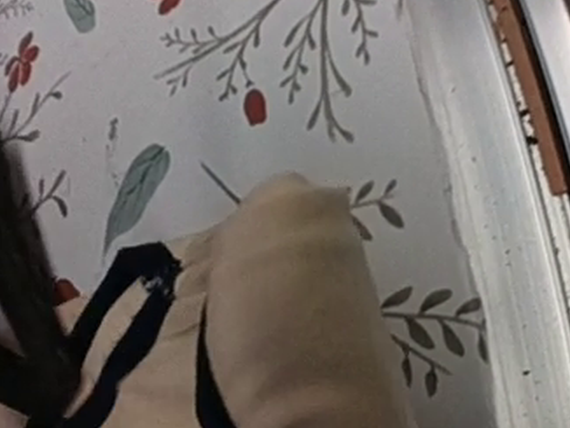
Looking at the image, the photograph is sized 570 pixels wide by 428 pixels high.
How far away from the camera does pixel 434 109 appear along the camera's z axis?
10.9 centimetres

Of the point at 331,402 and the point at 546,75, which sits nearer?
the point at 331,402

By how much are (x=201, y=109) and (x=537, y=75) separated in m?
0.08

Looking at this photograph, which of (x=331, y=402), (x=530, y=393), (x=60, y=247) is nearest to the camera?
(x=331, y=402)

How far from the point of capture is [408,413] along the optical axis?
7.7 centimetres

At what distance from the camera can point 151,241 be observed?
0.445 ft

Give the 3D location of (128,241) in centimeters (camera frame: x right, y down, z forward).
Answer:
(-3.8, 0.7, 14.0)

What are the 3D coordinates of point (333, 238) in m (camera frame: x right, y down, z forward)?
(0.006, 0.003, 0.078)

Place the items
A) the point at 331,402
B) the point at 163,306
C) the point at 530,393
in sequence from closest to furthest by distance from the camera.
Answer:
1. the point at 331,402
2. the point at 530,393
3. the point at 163,306

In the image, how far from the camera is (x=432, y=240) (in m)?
0.10

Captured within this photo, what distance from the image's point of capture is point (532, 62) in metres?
0.12

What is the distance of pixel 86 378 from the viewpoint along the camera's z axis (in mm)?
134

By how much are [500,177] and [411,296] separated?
32mm

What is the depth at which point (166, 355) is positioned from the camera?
118 mm

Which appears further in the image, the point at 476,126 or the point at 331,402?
the point at 476,126

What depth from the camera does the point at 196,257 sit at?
121mm

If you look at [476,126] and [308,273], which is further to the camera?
[476,126]

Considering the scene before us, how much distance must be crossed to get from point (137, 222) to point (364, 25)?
69 millimetres

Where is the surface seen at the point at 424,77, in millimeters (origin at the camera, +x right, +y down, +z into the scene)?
(26, -27, 111)

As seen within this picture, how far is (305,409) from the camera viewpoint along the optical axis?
0.08 meters

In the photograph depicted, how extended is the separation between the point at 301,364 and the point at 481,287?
43 millimetres

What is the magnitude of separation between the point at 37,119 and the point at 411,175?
11.4 centimetres

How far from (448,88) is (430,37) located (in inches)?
0.46
